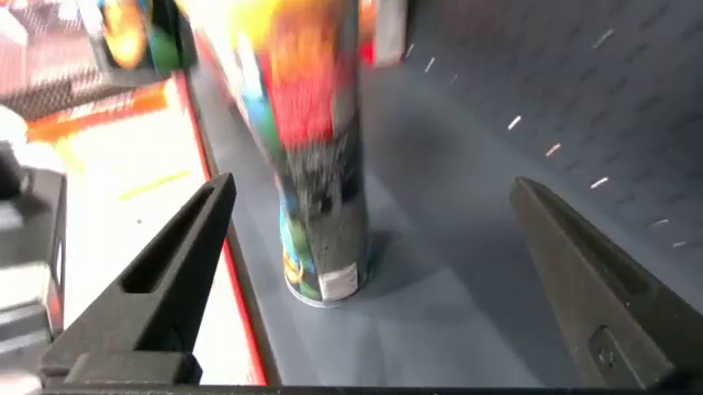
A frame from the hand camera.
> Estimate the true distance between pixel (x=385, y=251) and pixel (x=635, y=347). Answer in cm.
roughly 23.8cm
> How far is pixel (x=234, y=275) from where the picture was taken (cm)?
Roughly 29.1cm.
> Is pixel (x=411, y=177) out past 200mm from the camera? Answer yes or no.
yes
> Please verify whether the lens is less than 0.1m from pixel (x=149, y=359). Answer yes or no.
yes
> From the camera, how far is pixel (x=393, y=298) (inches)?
10.8in.
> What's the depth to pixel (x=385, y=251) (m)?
The depth is 0.305m.
